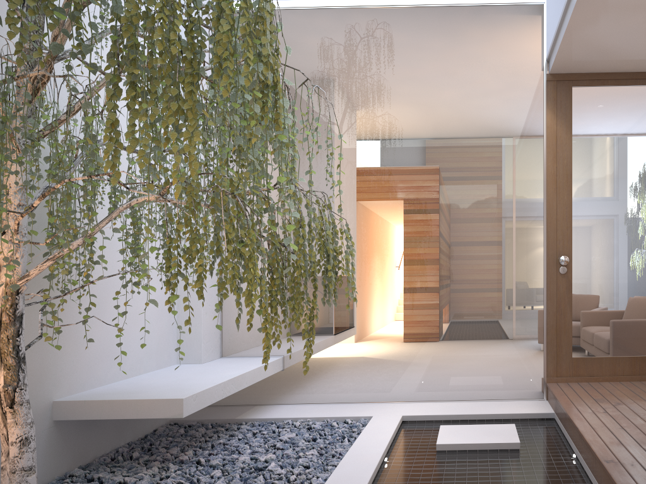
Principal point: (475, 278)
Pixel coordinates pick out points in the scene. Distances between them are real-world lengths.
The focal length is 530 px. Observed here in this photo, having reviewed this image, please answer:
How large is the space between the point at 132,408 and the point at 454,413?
6.57 feet

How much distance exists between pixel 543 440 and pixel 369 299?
1.78 metres

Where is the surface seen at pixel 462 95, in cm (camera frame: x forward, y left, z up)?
(422, 10, 145)

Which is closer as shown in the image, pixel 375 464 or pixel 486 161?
pixel 375 464

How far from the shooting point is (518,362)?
423cm

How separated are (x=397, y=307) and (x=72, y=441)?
2.16m

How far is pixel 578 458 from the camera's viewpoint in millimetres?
2966

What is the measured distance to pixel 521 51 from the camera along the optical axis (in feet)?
13.9

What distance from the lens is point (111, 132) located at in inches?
55.5

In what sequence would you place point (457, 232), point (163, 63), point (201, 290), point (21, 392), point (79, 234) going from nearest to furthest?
point (163, 63) < point (201, 290) < point (21, 392) < point (79, 234) < point (457, 232)

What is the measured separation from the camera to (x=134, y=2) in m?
1.33

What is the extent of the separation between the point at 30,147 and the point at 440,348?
3.08 m

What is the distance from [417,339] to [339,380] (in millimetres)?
700

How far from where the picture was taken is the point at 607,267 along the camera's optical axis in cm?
423

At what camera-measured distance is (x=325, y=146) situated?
13.9 feet

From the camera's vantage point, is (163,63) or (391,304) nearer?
(163,63)

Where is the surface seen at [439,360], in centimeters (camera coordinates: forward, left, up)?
(423, 25, -66)

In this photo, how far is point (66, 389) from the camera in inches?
113

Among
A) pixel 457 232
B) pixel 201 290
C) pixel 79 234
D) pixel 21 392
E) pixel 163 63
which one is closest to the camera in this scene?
pixel 163 63

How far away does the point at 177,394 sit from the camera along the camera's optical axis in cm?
288

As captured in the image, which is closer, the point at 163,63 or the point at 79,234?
the point at 163,63

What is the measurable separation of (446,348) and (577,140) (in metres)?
1.94

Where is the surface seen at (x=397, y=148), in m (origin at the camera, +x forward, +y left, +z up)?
(4.23, 0.62, 1.03)
